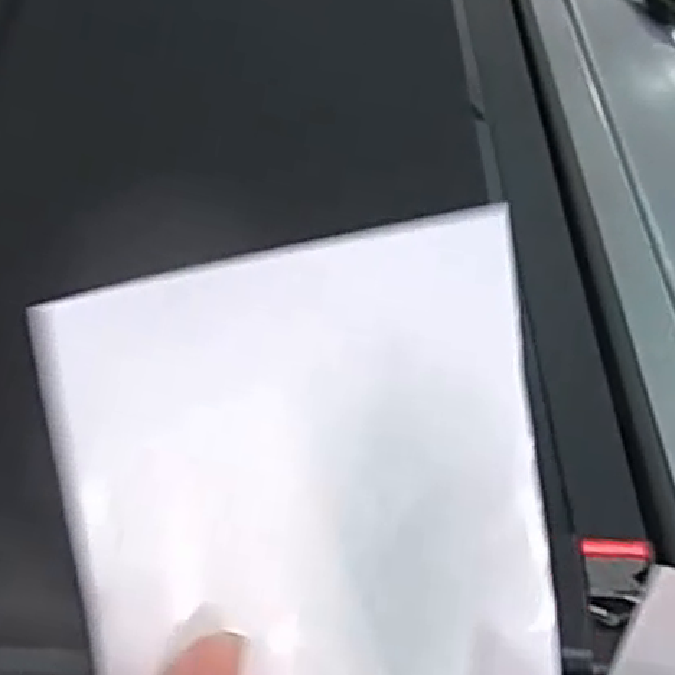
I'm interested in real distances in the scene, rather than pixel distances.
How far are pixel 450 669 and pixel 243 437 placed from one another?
0.124 meters

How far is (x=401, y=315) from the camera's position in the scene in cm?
34.3

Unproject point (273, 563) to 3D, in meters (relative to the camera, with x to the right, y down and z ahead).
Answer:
(-0.021, 0.070, 0.329)

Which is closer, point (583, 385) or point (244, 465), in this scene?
point (244, 465)

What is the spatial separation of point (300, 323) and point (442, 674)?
0.457 ft

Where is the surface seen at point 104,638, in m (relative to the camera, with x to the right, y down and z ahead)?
(-0.066, 0.083, 0.293)

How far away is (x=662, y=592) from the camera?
268 mm

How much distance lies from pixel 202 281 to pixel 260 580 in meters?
0.096

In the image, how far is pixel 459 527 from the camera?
371mm

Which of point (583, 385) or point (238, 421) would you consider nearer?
point (238, 421)

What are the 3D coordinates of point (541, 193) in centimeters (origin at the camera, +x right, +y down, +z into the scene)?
(15.4, -10.9, 78.0)

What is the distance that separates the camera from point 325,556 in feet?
1.118

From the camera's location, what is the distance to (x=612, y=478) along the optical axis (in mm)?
629

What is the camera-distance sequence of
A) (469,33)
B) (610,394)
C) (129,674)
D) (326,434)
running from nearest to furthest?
(129,674) → (326,434) → (610,394) → (469,33)

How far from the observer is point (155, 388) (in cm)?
29.6

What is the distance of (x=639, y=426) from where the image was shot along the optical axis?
2.152 feet

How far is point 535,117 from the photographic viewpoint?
0.836 meters

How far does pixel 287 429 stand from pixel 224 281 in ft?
0.171

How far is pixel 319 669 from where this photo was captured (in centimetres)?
34.2

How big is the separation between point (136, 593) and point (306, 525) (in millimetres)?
61

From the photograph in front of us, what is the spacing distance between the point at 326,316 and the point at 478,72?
58.4 centimetres

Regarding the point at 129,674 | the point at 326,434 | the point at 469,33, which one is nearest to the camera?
the point at 129,674
